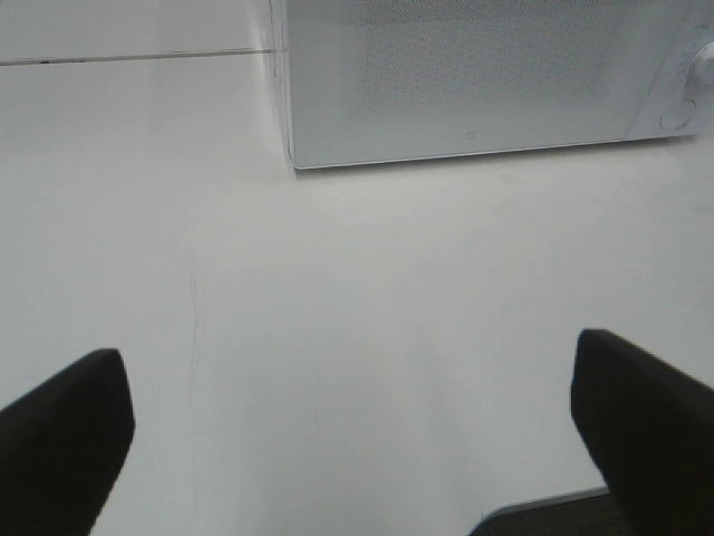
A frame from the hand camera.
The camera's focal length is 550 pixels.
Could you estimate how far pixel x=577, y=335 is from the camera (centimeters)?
Roughly 42.0 centimeters.
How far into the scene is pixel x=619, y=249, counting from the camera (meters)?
The depth is 0.479 meters.
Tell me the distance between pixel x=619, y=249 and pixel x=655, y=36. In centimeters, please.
Somewhere around 18.4 centimeters.
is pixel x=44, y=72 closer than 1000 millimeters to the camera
yes
